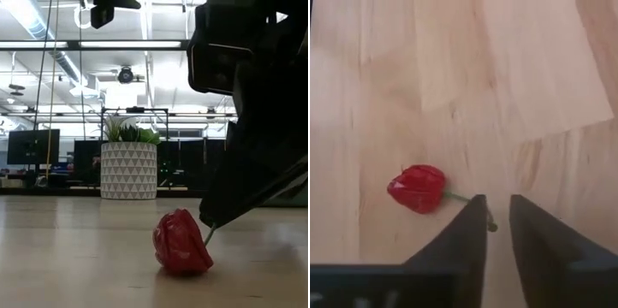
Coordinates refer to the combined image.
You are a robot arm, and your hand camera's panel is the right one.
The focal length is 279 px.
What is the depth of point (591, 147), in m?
0.114
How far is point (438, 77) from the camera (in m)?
0.159
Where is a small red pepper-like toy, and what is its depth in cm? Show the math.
Position in the image: (417, 188)
Opposite edges: (411, 209), (444, 177)
Span in pixels = sqrt((444 - 411)^2 + (209 - 177)^2) = 46 px
Real span: about 2.1 cm
Depth = focal length * real span / span in pixels = 279 * 2.1 / 46 = 12.7 cm
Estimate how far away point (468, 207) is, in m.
0.092
